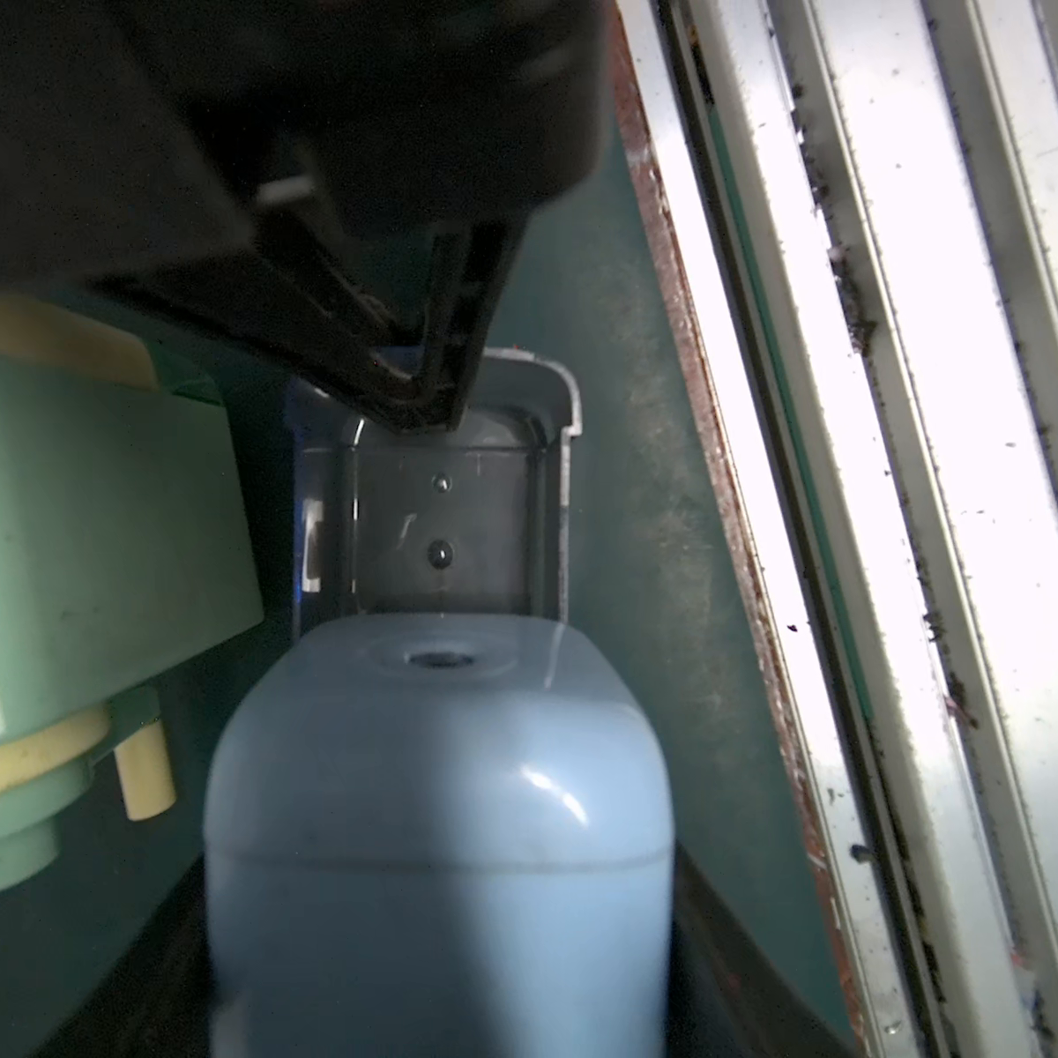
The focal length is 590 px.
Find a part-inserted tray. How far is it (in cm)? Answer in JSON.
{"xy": [438, 512], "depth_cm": 13.6}
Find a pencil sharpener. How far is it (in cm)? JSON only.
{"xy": [438, 825], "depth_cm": 6.3}
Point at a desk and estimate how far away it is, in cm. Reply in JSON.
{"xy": [638, 549], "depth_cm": 13.4}
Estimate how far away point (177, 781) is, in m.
0.15
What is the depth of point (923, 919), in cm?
14.0
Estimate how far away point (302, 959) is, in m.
0.06
